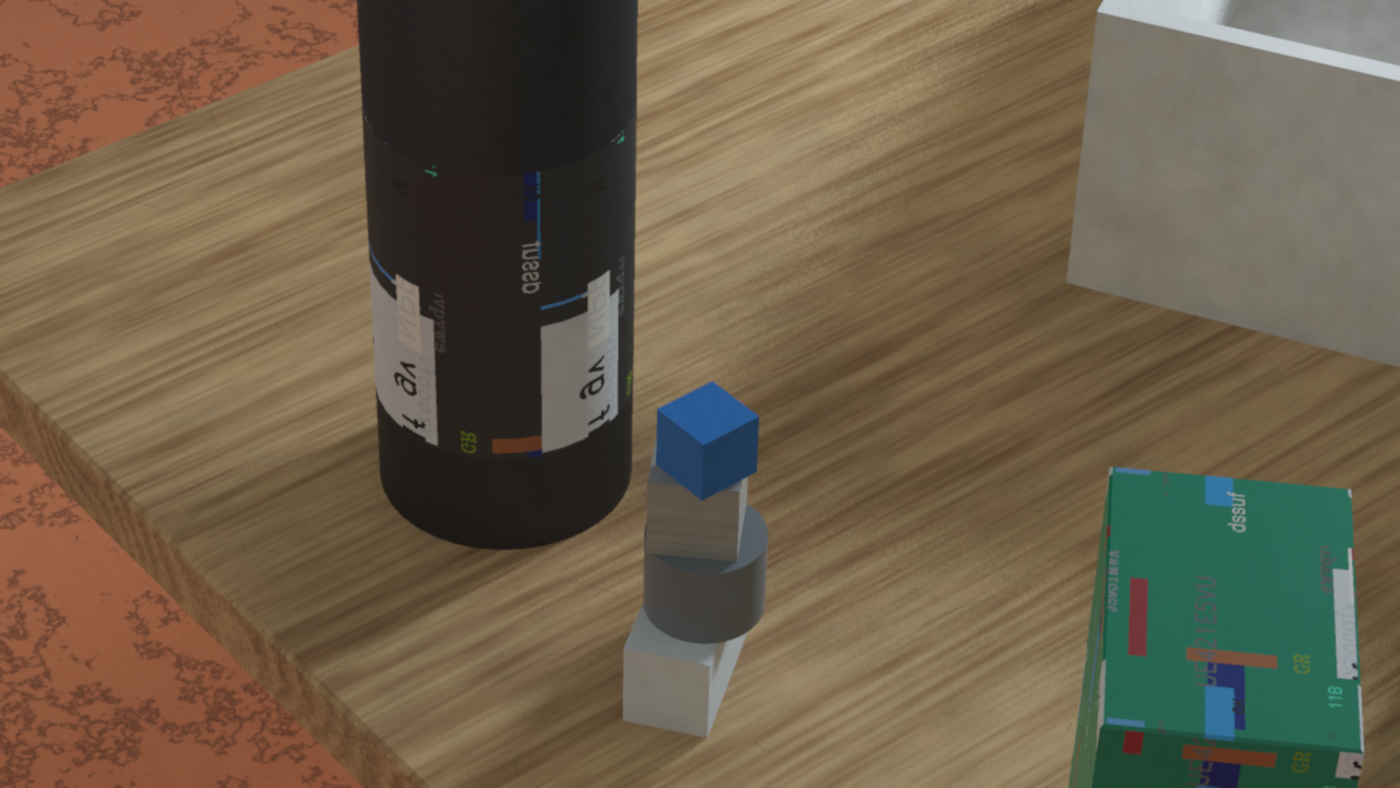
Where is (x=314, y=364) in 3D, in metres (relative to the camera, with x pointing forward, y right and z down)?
(1.209, -0.140, -0.011)

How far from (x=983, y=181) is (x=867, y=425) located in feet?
0.528

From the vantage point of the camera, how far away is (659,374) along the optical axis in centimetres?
120.9

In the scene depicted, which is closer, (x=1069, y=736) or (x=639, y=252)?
(x=1069, y=736)

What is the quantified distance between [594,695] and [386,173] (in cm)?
18.1

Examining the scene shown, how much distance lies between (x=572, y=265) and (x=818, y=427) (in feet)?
0.511

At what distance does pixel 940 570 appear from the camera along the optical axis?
1130 mm

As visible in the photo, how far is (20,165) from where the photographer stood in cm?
249.7

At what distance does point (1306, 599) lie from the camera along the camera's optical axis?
2.809 feet

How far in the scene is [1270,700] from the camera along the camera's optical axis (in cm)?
82.7

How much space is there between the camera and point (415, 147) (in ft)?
3.406

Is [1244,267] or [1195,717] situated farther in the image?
[1244,267]

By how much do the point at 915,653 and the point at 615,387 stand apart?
0.134 m

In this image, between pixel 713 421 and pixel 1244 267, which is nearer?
pixel 713 421

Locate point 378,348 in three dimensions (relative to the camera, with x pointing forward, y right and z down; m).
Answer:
(1.114, -0.107, -0.015)

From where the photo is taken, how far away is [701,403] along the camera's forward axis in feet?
3.344

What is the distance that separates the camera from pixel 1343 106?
1.167 metres
